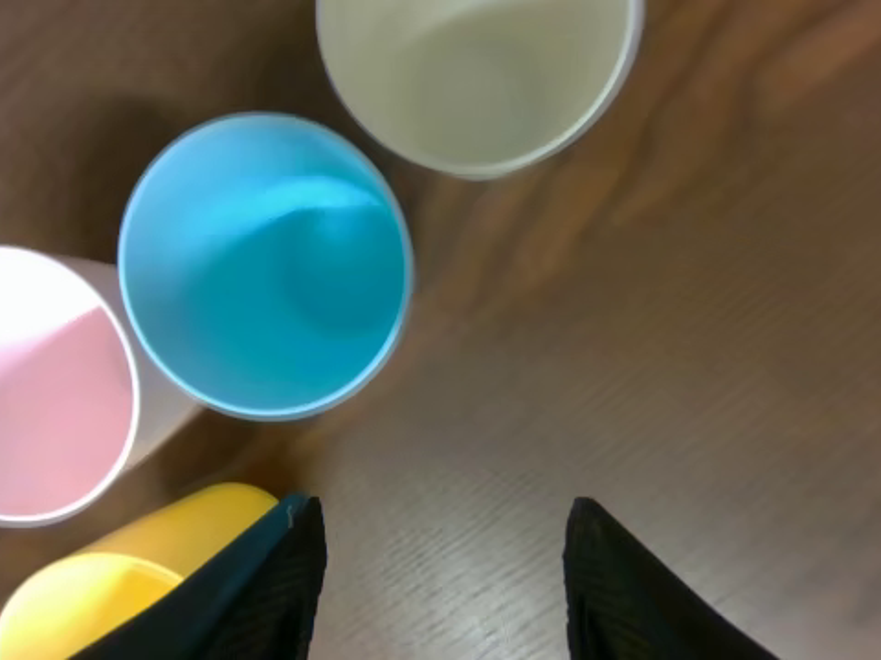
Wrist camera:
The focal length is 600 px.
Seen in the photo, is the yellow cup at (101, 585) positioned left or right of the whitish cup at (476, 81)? left
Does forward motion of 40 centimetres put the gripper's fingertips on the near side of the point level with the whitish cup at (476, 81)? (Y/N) N
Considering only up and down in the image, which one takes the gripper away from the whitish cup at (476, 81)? down
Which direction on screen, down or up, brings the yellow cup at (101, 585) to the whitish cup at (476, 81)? up
